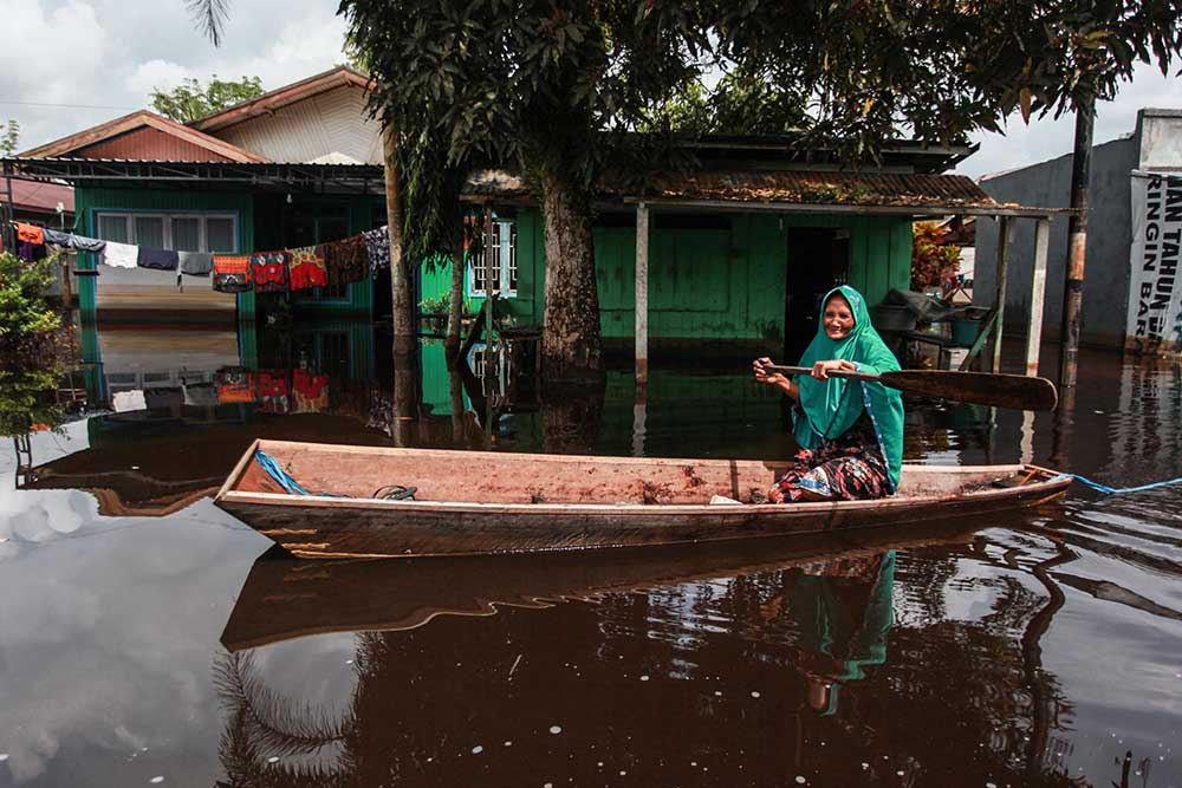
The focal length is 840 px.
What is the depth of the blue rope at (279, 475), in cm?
500.0
